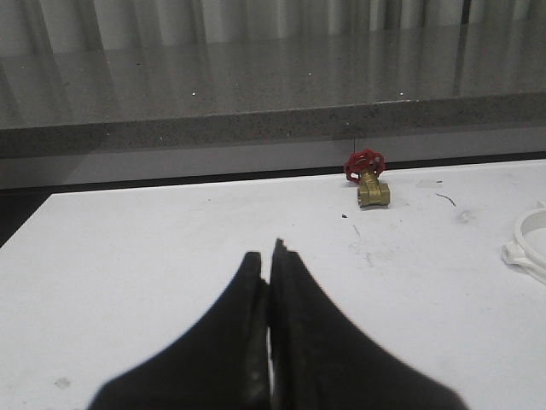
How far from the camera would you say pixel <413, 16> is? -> 1.083 m.
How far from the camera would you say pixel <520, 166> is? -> 0.553 m.
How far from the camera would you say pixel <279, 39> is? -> 1.079 m.
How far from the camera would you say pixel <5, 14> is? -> 1.080 m.
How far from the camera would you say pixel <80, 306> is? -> 0.371 m.
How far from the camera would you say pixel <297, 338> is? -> 0.076 m.
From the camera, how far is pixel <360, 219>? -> 0.465 m.
